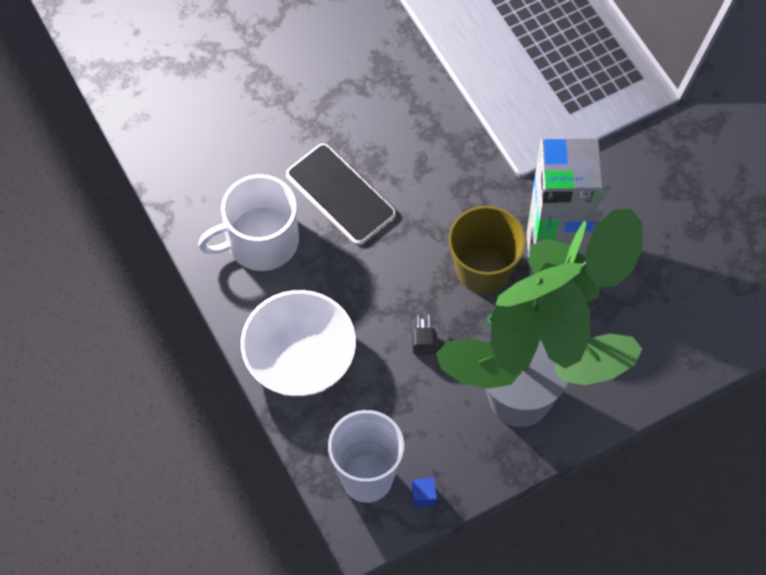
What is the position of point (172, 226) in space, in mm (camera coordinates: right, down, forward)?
(-262, -76, 2225)

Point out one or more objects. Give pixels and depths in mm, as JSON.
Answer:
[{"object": "block", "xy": [423, 493], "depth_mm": 2045}, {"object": "bowl", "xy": [298, 343], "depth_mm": 2151}]

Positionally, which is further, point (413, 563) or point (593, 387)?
point (413, 563)

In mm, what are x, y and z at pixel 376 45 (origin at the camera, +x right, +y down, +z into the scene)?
(-8, -317, 2341)

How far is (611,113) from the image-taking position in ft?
7.48

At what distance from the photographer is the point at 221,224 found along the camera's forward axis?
214.6 centimetres

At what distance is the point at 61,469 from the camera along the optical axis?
2.81 meters

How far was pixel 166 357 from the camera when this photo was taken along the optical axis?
2.90 meters

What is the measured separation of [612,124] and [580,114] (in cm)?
4.2

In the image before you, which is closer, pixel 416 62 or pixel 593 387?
pixel 593 387

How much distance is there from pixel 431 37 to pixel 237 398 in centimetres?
79.2

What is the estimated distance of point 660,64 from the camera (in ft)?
7.55

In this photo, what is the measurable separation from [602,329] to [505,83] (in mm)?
359

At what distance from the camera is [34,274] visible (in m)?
2.96

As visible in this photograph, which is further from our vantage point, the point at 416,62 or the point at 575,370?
the point at 416,62

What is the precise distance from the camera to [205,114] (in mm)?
2296

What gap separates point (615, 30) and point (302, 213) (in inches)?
19.05

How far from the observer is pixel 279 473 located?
9.221 feet
